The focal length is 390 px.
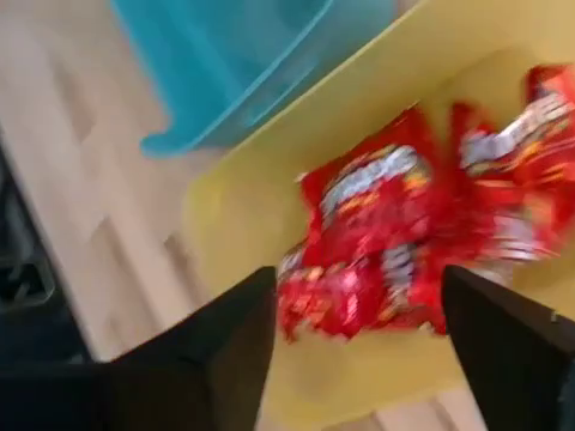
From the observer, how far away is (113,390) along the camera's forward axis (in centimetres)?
3.9

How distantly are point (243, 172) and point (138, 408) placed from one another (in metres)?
0.160

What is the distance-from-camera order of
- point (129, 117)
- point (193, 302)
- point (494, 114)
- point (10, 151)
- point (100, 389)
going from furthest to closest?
point (10, 151) > point (129, 117) > point (193, 302) > point (494, 114) > point (100, 389)

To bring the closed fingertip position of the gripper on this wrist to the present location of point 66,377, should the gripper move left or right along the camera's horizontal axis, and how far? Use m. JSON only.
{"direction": "left", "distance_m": 0.042}

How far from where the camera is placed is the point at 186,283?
30.0 centimetres

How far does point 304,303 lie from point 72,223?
0.277 metres

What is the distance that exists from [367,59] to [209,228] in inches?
4.46

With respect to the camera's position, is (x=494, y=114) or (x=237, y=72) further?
(x=237, y=72)

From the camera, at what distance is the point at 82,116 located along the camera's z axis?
35.8cm

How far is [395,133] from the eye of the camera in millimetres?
193

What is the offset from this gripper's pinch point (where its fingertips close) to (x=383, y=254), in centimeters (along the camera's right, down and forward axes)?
(2.1, -0.1, 6.3)

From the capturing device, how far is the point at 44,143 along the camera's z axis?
0.392 meters

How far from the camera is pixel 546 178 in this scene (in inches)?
5.38

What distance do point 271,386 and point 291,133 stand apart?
0.391 feet

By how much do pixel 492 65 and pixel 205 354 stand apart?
186 mm

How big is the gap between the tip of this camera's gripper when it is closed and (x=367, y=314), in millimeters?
70

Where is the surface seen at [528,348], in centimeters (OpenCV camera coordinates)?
(4.2, 2.3, 6.3)

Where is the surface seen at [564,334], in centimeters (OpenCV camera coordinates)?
(4.7, 2.0, 6.1)

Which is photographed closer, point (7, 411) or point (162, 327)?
point (7, 411)

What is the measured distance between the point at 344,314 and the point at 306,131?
86 mm

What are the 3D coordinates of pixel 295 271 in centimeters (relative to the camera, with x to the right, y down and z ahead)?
(0.4, 2.8, 19.5)

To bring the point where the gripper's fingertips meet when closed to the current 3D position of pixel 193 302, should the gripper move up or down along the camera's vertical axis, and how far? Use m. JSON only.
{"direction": "down", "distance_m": 0.046}

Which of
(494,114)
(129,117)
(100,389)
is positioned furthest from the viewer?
(129,117)

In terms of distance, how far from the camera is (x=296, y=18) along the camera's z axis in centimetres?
23.3

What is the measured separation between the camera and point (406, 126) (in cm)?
19.0

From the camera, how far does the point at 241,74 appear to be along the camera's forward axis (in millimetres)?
257

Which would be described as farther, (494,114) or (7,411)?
(494,114)
